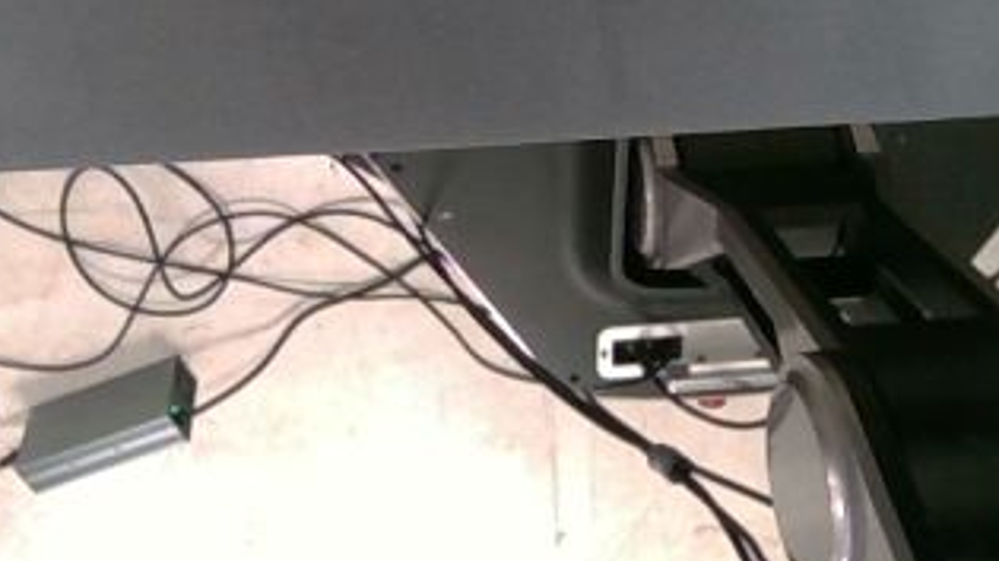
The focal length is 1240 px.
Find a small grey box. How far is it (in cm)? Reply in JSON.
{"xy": [131, 416], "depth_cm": 140.1}
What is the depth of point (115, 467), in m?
1.422
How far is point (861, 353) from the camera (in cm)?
56.7
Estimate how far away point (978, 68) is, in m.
0.255
